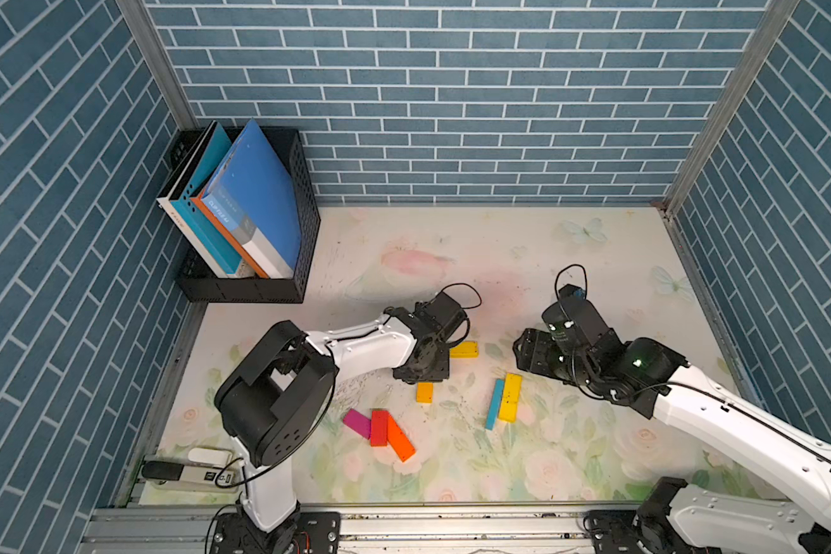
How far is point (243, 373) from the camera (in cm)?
50.9
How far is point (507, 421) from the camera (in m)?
0.878
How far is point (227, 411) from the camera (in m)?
0.500
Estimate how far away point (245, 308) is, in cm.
103.3
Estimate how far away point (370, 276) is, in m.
1.096
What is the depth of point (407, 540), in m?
0.767
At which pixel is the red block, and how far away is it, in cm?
(380, 430), 84.3 cm
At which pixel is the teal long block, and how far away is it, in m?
(497, 396), 0.882 m
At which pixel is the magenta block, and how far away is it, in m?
(352, 420), 0.872 m
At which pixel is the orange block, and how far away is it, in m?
(399, 441), 0.851 m
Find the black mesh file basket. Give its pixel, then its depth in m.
(197, 277), 1.053 m
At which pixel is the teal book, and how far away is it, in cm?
(177, 198), 81.4 cm
